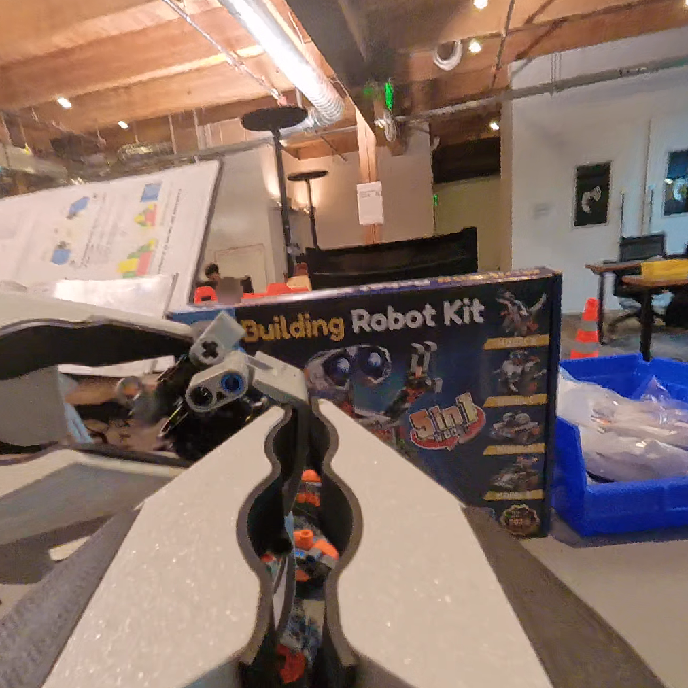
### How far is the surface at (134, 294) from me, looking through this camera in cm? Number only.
56.6

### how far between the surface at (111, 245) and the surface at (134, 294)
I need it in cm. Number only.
9.3

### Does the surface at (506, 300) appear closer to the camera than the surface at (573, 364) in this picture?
yes

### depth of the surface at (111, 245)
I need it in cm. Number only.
62.4

